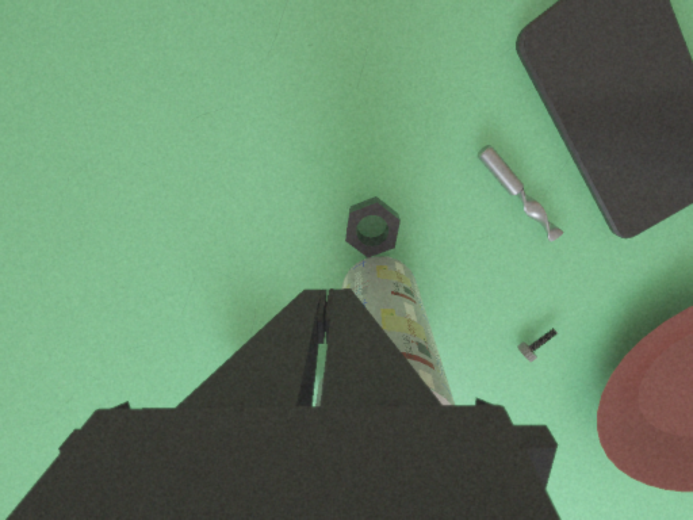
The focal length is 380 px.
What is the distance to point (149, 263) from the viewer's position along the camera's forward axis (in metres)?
0.270

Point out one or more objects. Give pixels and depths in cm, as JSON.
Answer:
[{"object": "bolt", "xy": [535, 345], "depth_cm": 27.5}, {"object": "phone", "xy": [619, 103], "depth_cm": 21.3}, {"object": "nut", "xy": [378, 241], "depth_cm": 24.6}]

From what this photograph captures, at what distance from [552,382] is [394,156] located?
21.8 centimetres

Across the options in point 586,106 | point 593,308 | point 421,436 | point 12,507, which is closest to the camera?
point 421,436

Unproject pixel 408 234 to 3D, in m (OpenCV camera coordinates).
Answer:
(0.042, -0.017, 0.255)

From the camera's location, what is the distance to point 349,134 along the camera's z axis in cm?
23.2

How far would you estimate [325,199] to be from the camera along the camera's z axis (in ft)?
0.813

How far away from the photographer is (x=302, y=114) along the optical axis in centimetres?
22.8

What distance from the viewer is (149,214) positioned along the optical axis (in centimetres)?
25.6

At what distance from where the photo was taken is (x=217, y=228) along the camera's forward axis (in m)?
0.258

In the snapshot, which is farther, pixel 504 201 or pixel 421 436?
pixel 504 201

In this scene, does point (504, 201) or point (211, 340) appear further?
point (211, 340)

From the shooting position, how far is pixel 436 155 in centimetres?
23.5

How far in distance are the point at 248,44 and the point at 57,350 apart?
27.6 centimetres

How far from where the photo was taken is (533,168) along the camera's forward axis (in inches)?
9.29

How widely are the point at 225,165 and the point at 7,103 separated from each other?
0.443 ft

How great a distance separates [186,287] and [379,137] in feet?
0.568

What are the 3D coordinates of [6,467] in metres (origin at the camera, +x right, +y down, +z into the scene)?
(-0.321, 0.196, 0.356)
